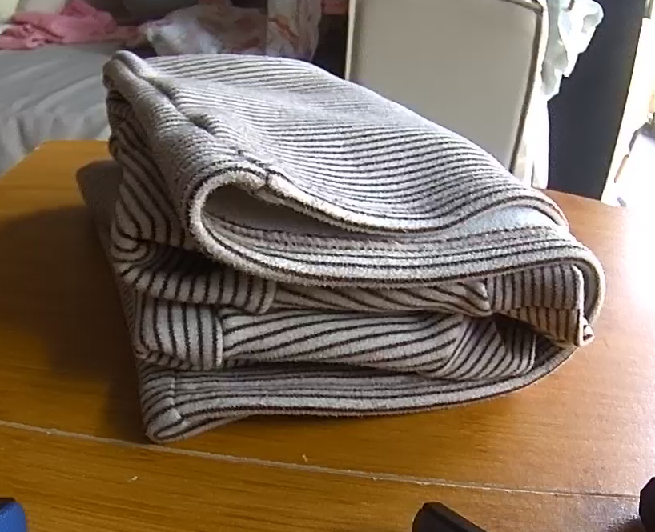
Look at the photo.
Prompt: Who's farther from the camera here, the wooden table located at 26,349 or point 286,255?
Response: The wooden table located at 26,349.

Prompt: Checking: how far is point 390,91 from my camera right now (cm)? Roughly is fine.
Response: 74 centimeters.

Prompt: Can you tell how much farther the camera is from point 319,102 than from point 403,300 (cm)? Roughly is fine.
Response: 8 centimeters.

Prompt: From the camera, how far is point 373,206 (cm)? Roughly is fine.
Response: 18 centimeters.

